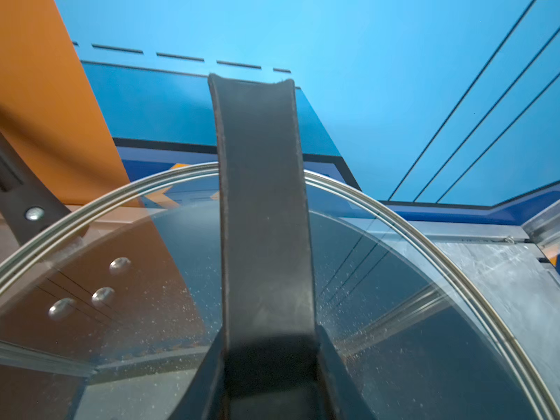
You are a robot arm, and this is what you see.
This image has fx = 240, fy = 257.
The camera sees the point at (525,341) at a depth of 25.8 cm.
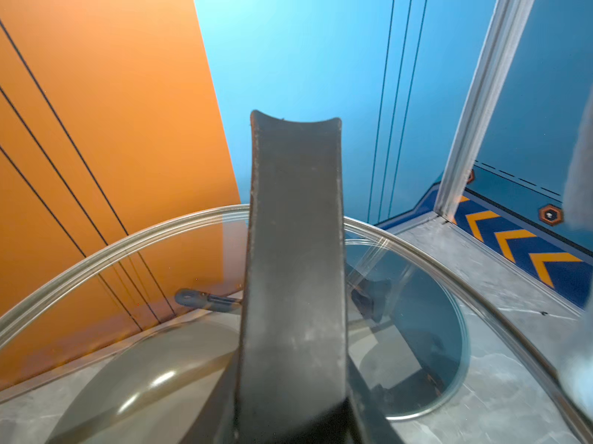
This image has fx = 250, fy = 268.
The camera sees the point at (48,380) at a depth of 46.5 cm.
